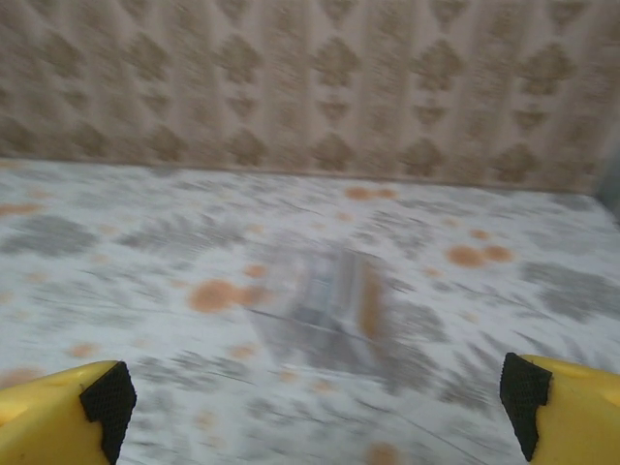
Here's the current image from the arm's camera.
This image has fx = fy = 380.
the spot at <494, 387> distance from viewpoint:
29.9 centimetres.
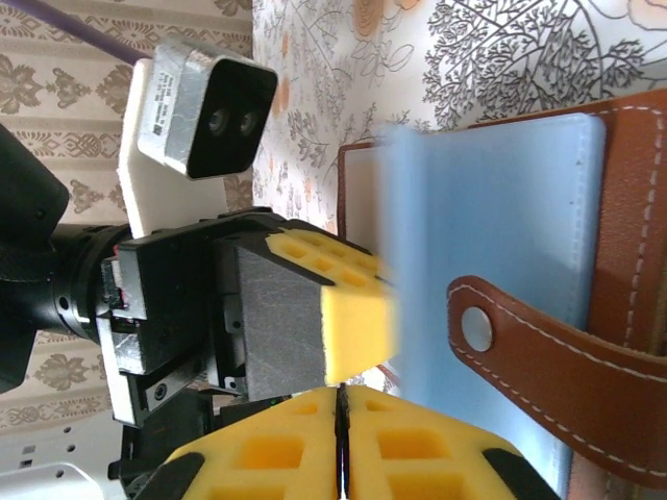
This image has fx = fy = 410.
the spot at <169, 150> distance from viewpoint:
13.8 centimetres.
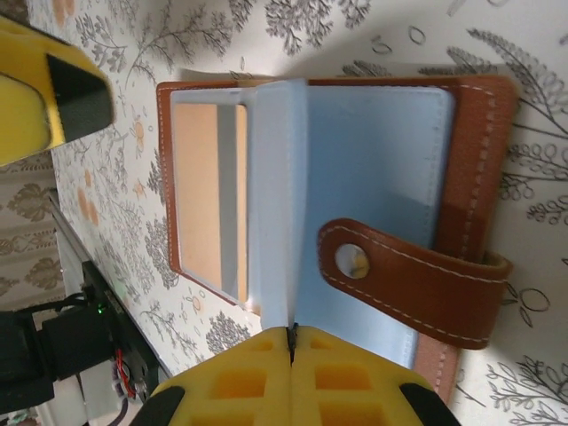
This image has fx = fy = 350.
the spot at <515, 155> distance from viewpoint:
7.8 centimetres.
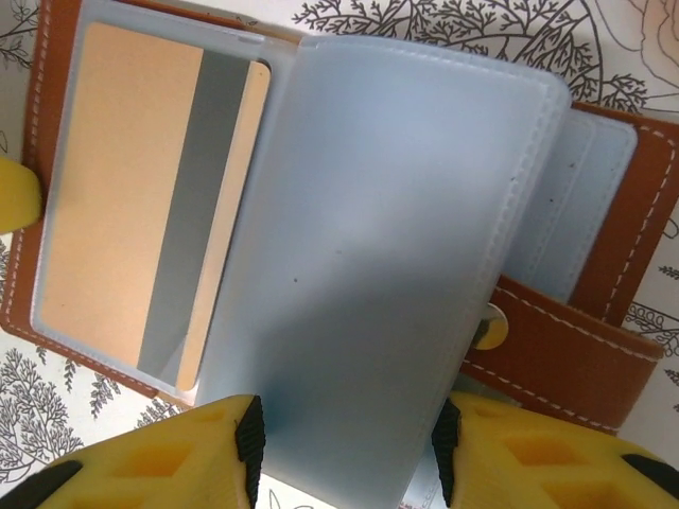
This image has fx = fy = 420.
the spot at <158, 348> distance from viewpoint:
11.4 centimetres.
